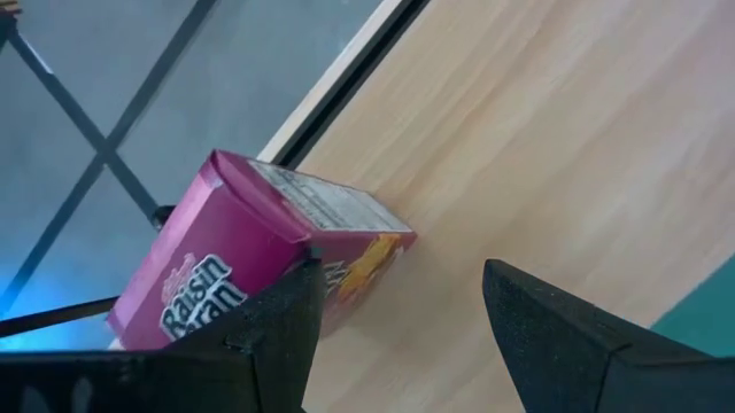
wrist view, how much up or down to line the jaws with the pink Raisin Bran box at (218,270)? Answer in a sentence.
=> Nudge it 5 mm up.
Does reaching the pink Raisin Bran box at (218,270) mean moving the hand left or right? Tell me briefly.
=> left
